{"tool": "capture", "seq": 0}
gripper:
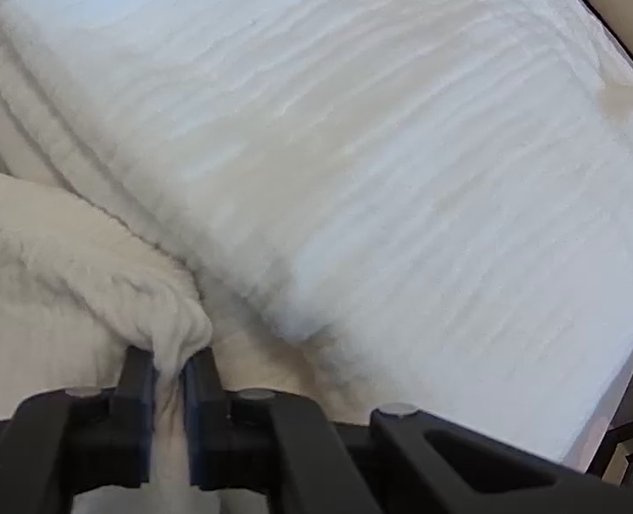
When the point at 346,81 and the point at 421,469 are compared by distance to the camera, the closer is the point at 421,469.
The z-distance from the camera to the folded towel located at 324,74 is 176 mm.
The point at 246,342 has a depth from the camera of 154 mm.
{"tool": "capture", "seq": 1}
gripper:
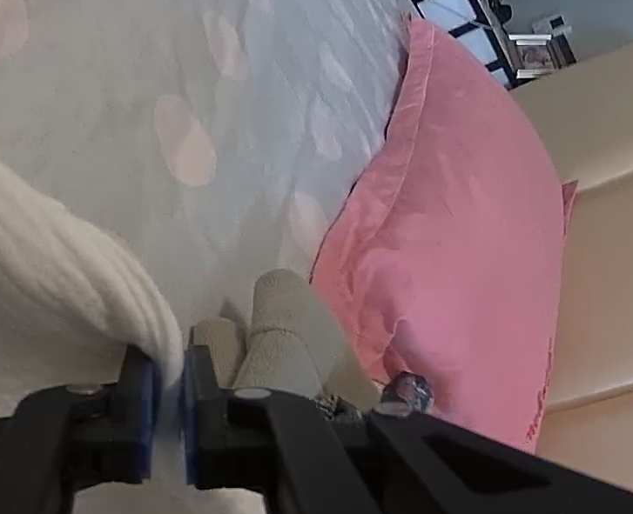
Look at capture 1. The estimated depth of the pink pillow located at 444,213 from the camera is 735 mm.
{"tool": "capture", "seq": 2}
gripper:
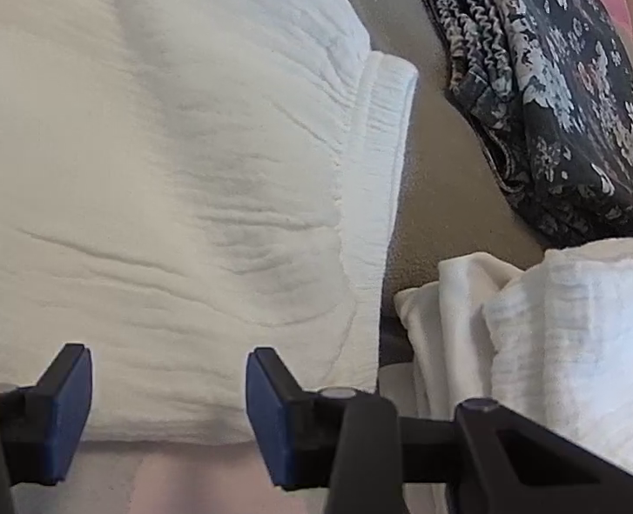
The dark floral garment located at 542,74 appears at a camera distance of 302 mm.
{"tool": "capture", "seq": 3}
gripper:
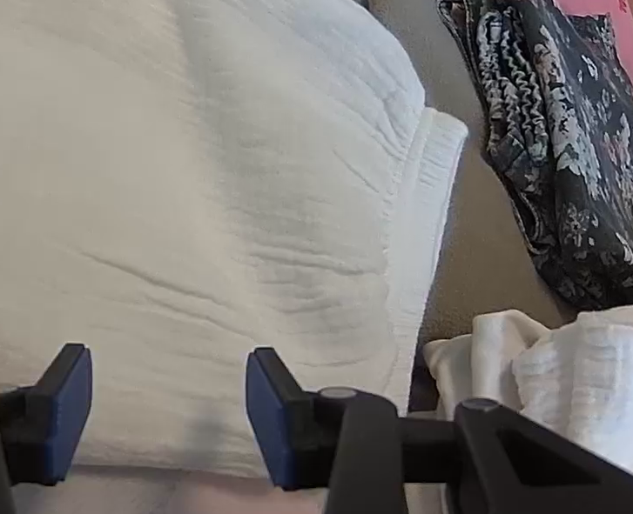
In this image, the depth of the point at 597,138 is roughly 371 mm.
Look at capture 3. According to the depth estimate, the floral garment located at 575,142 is 314 mm from the camera.
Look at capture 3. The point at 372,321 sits 221 mm from the camera.
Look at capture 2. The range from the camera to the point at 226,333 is 210 mm.
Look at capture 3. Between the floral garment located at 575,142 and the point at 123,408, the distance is 251 mm.
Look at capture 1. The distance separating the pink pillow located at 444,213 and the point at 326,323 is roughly 345 mm.
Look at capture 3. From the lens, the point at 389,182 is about 243 mm away.
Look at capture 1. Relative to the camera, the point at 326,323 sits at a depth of 433 mm.
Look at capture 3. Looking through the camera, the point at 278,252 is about 223 mm away.
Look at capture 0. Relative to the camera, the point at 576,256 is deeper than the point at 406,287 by 26 mm.
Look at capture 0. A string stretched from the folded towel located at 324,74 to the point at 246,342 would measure 76 mm.
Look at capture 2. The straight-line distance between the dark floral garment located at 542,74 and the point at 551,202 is 62 mm.
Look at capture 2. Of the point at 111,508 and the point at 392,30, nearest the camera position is the point at 111,508.
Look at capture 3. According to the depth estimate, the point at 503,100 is 339 mm from the camera.
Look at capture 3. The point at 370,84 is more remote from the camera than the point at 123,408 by 55 mm.
